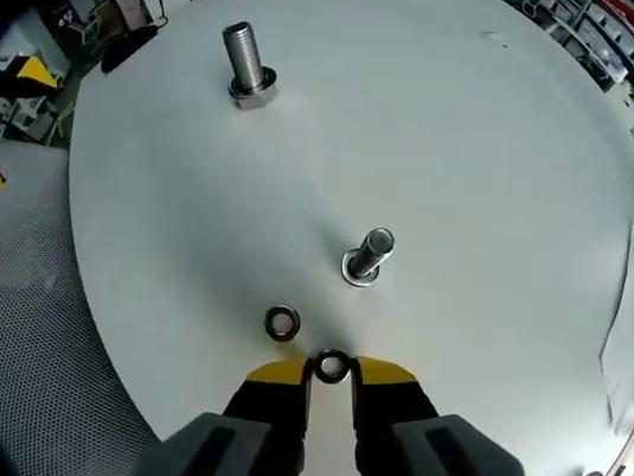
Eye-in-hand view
What width must the gripper clear to close on the small washer at (277, 311) (mm)? A rough figure will do. Answer in a sentence.
A grasp on the small washer at (277, 311) requires a jaw opening of about 19 mm.
Estimate the camera's range to the small washer at (277, 311). (in mm) A rough figure will do. Answer in a sentence.
Measured from the camera, the small washer at (277, 311) is 129 mm away.
